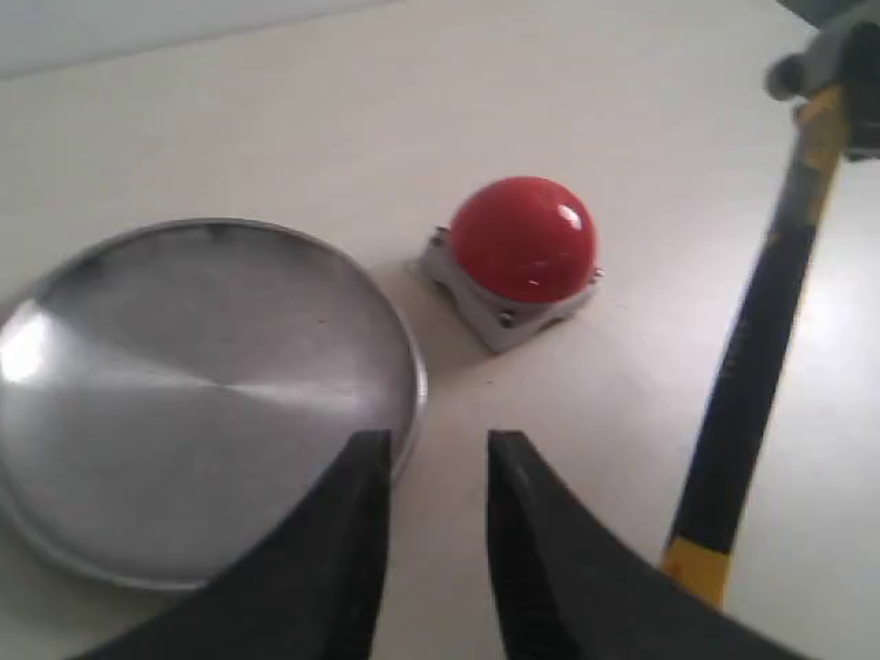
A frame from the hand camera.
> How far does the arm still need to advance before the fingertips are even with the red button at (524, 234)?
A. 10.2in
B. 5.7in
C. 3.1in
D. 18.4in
A. 10.2in
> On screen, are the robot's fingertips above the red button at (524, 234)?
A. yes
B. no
B. no
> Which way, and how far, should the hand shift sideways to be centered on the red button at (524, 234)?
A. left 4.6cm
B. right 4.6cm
B. right 4.6cm
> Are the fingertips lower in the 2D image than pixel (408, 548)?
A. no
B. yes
A. no
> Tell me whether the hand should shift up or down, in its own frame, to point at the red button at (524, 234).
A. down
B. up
A. down
